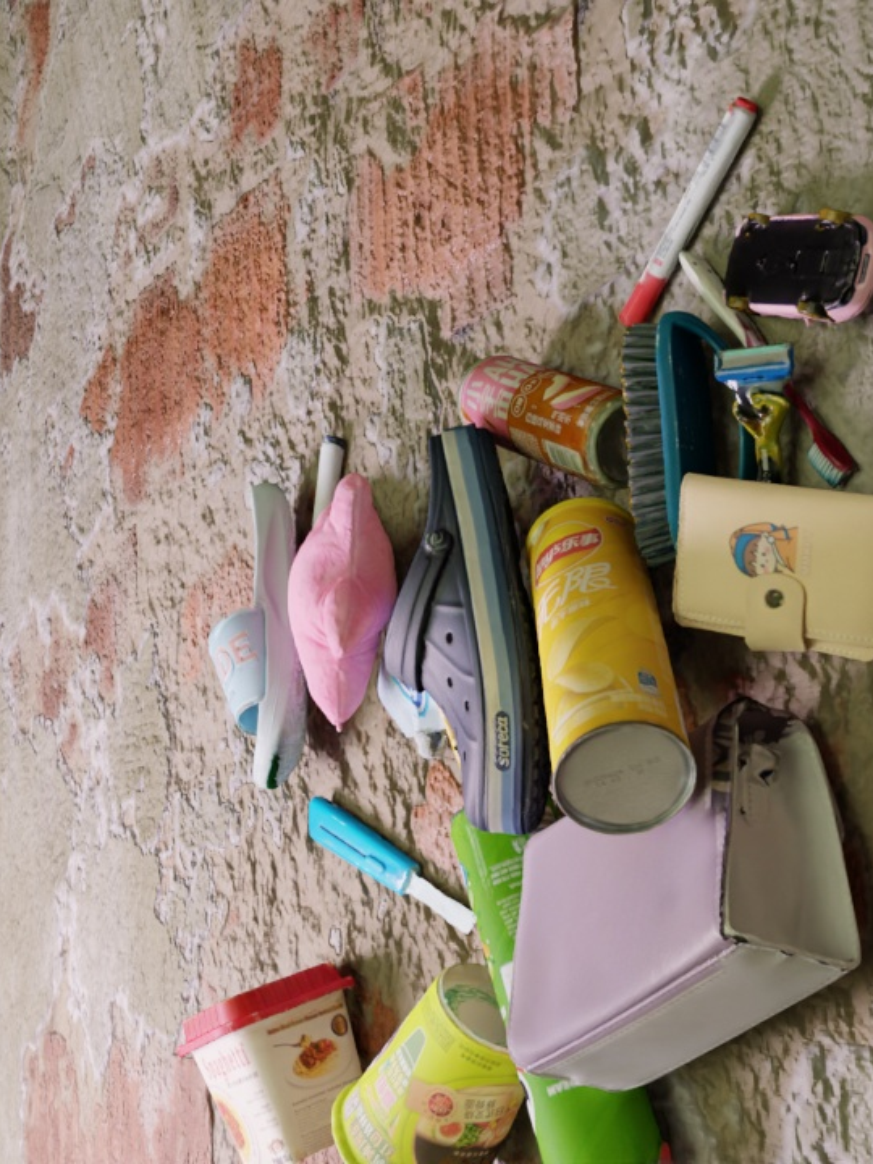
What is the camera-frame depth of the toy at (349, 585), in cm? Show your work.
Edges: (369, 483), (310, 696)
True span across the view ≈ 16.0 cm
Apparent span = √((369 - 310)² + (696 - 483)²) = 221 px
Focal length ≈ 1480 px
Depth = focal length × true span / apparent span = 1480 × 16.0 / 221 = 107.1 cm
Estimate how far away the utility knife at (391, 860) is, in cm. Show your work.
Edges: (307, 811), (474, 921)
True span across the view ≈ 14.5 cm
Apparent span = √((474 - 307)² + (921 - 811)²) = 200 px
Depth = focal length × true span / apparent span = 1480 × 14.5 / 200 = 107.3 cm
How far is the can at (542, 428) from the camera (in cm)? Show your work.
Edges: (458, 389), (625, 442)
True span across the view ≈ 10.7 cm
Apparent span = √((625 - 458)² + (442 - 389)²) = 175 px
Depth = focal length × true span / apparent span = 1480 × 10.7 / 175 = 90.5 cm
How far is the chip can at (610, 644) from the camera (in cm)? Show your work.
Edges: (593, 497), (630, 833)
True span across the view ≈ 17.9 cm
Apparent span = √((630 - 593)² + (833 - 497)²) = 338 px
Depth = focal length × true span / apparent span = 1480 × 17.9 / 338 = 78.4 cm
